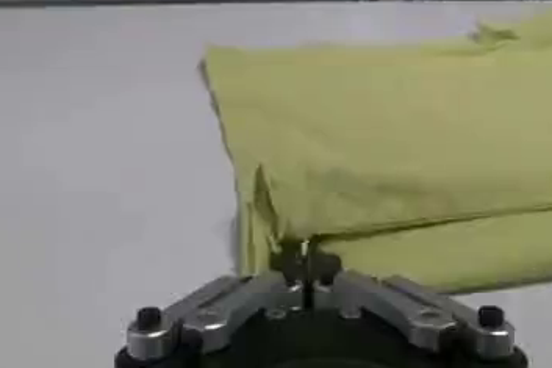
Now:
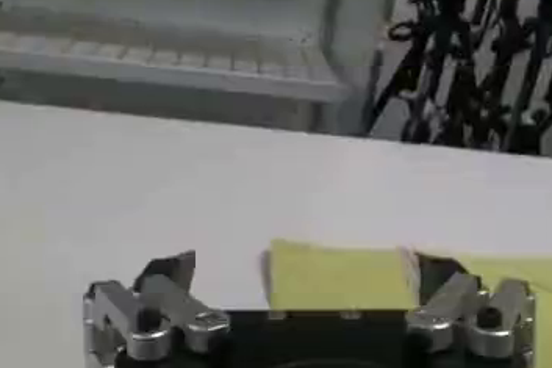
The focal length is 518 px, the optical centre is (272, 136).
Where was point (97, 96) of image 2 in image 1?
hidden
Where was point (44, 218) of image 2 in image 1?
[36, 86]
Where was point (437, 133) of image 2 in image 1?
hidden
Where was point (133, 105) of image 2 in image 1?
hidden
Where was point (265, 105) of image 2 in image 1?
hidden
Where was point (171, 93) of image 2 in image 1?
hidden
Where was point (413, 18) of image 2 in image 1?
out of view
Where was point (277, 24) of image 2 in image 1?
out of view
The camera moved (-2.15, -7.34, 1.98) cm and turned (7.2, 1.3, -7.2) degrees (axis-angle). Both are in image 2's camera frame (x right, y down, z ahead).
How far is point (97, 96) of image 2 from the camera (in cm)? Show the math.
Match in image 1: hidden, so can't triangulate
Depth by eye ≈ 141.4 cm
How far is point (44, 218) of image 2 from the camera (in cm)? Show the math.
Match in image 1: (36, 86)
Lens distortion: small
Corrected for the turn = (36, 86) rotated by (-7.2, -1.3, 7.2) degrees = (28, 121)
Shift in y = 121 − 218 = -97 px
Pixels from centre = 121 − 136 = -15 px
Depth = (focal length × move down − pixels from centre × move ahead) ÷ shift = (518 × (-7.34) − (-15) × 1.98) ÷ (-97) = (-3802.12 − (-29.7)) ÷ (-97) = -3772.42 ÷ (-97) = 38.9 cm
